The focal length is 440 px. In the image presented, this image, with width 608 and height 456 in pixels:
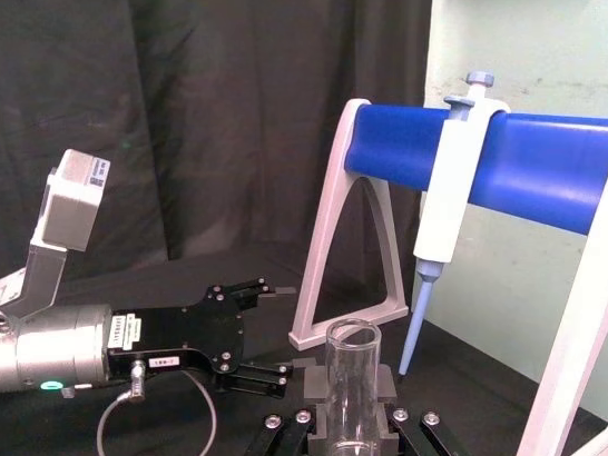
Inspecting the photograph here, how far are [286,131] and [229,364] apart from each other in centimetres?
55.3

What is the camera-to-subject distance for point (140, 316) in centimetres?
33.6

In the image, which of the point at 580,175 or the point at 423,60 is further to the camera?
the point at 423,60

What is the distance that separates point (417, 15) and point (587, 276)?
0.679 metres

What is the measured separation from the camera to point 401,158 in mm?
398

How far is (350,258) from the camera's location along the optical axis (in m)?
0.950

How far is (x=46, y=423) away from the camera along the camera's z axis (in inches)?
15.81

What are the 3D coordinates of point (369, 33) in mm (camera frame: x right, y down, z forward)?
(116, -346, 784)

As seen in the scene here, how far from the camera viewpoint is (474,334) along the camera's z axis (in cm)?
88.9

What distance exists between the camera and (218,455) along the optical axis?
1.198ft

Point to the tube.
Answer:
(351, 384)

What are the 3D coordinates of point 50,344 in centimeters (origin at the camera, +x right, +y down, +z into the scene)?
(-17.1, 7.9, 29.6)

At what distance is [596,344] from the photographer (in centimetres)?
24.8

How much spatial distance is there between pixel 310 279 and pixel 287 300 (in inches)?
5.31

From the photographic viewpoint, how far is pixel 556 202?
27.4 centimetres

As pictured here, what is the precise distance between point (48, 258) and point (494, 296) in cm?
78.0

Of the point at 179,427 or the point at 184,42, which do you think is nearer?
the point at 179,427
